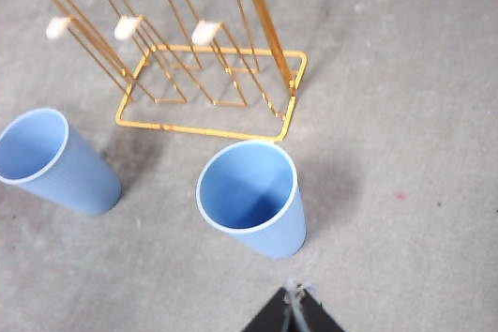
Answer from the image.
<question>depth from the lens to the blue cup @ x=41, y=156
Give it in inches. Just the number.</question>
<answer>18</answer>
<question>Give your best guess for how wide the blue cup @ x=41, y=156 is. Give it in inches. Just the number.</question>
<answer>3</answer>
